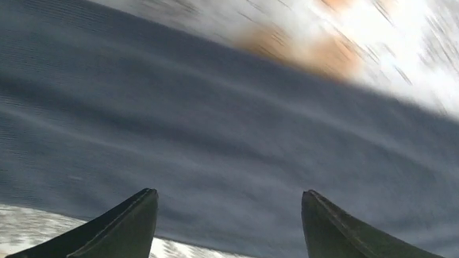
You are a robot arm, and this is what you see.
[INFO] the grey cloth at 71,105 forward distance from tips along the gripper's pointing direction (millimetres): 69
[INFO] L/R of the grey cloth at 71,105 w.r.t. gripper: left
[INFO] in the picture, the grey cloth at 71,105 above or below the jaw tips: above
